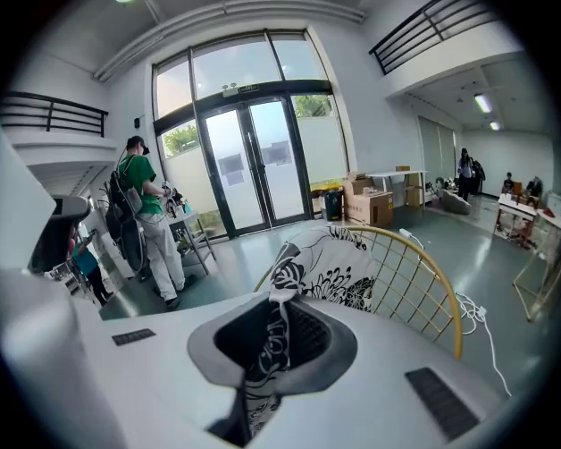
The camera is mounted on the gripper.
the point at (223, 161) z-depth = 2.11 metres.
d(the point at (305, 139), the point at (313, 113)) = 0.57 metres.
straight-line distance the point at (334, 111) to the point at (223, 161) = 2.27 metres.
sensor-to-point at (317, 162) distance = 2.30 metres.
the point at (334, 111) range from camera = 2.03 metres.
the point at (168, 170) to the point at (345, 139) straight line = 3.38 metres.
